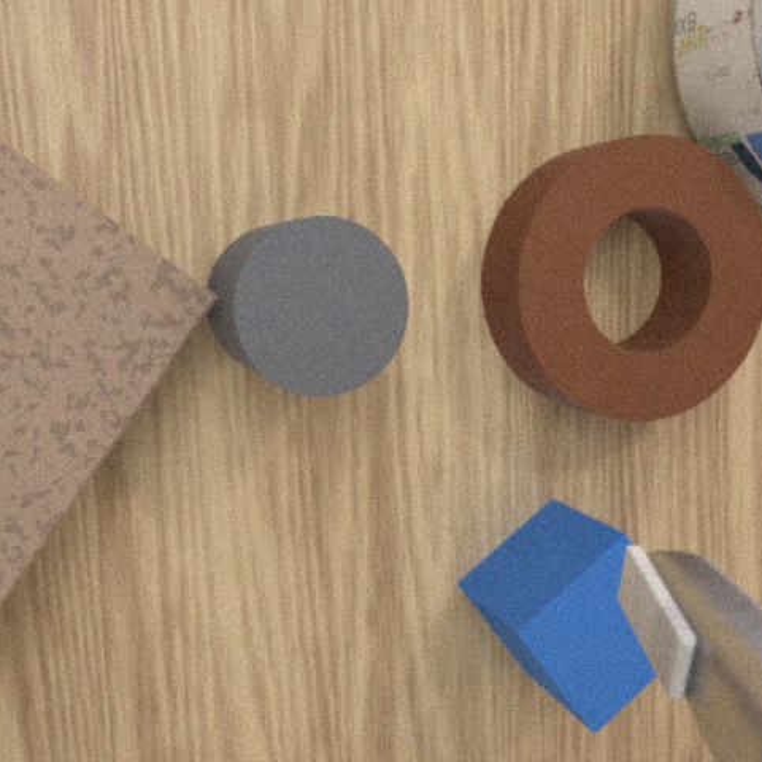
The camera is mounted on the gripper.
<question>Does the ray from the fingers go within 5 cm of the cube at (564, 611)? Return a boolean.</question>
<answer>false</answer>
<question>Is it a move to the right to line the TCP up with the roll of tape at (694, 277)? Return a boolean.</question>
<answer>true</answer>
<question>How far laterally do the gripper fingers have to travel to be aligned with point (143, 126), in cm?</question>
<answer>left: 2.5</answer>
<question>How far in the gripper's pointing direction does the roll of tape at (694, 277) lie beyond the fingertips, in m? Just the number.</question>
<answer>0.133</answer>
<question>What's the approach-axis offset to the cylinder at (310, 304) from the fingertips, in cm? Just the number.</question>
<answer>8.6</answer>
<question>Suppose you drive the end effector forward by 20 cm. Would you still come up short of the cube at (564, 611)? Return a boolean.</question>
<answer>false</answer>
